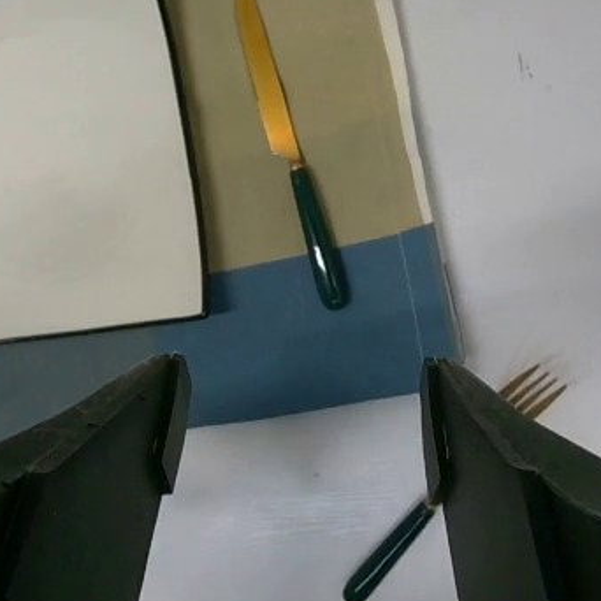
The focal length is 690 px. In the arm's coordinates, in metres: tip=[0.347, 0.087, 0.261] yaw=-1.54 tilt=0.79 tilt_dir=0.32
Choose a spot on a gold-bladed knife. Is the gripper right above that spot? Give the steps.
Gold-bladed knife: pixel (325, 262)
Spot straight below the gripper: (441, 272)
Offset right in the picture ≈ -0.065 m
Offset up in the picture ≈ 0.003 m
Picture right, in the arm's axes = (cos(yaw), sin(yaw)) = (cos(-1.54), sin(-1.54)) = (0.031, -1.000)
Picture up, in the arm's axes = (-sin(yaw), cos(yaw)) = (1.000, 0.031)
Move = offset right × picture right + offset up × picture up = -0.065 × (0.031, -1.000) + 0.003 × (1.000, 0.031) = (0.001, 0.065) m
Goal = tip + move = (0.347, 0.087) + (0.001, 0.065) = (0.348, 0.152) m
Distance to move = √(0.001² + 0.065²) = 0.065 m
Lined up (within 0.02 m)? 0.065 ≥ 0.02, so no
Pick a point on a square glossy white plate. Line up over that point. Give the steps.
Square glossy white plate: pixel (25, 97)
Spot straight below the gripper: (441, 272)
Offset right in the picture ≈ -0.257 m
Offset up in the picture ≈ 0.101 m
Picture right, in the arm's axes = (cos(yaw), sin(yaw)) = (cos(-1.54), sin(-1.54)) = (0.031, -1.000)
Picture up, in the arm's axes = (-sin(yaw), cos(yaw)) = (1.000, 0.031)
Move = offset right × picture right + offset up × picture up = -0.257 × (0.031, -1.000) + 0.101 × (1.000, 0.031) = (0.093, 0.260) m
Goal = tip + move = (0.347, 0.087) + (0.093, 0.260) = (0.440, 0.347) m
Distance to move = √(0.093² + 0.260²) = 0.276 m
Lined up before moving (within 0.02 m)? 0.276 ≥ 0.02, so no
